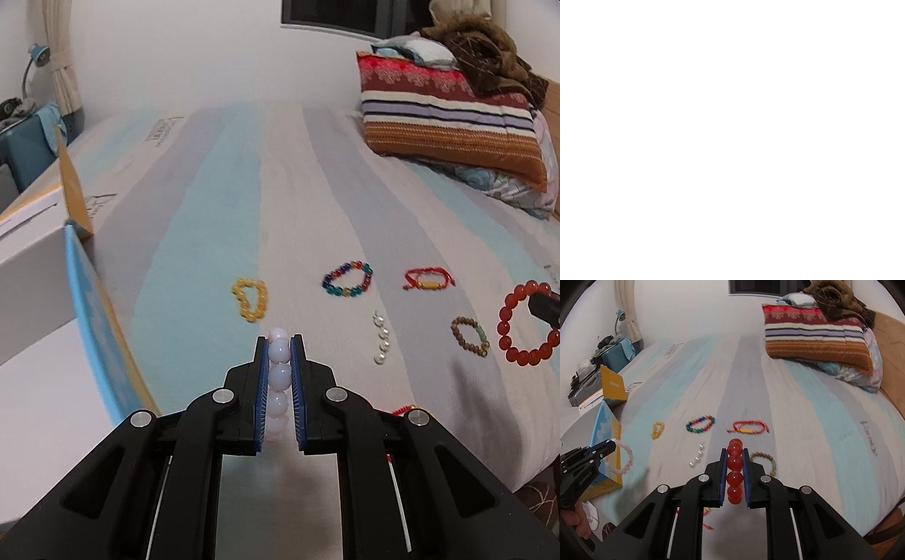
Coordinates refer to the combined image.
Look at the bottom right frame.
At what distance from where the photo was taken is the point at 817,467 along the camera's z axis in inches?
9.40

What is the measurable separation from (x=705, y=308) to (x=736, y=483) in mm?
1260

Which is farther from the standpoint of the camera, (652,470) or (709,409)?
(709,409)

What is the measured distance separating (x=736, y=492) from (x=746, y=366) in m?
0.596

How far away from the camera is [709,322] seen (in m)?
0.908

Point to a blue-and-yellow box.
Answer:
[602,427]

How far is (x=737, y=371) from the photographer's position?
0.560 meters

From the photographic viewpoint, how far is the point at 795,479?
0.228m

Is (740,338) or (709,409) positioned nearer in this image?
(709,409)

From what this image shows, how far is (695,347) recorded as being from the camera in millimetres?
848

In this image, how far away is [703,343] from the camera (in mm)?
893

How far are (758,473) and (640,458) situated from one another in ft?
1.029

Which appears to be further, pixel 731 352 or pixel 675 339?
pixel 675 339

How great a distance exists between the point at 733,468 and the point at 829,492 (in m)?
0.241

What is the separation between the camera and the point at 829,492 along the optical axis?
0.194 meters

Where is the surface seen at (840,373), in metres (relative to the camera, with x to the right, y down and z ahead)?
(0.569, -0.253, 0.524)

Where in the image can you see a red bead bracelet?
(735,469)

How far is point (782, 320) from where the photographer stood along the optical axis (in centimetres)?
57.6

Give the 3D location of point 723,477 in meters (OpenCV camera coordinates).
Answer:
(-0.008, 0.037, 0.080)
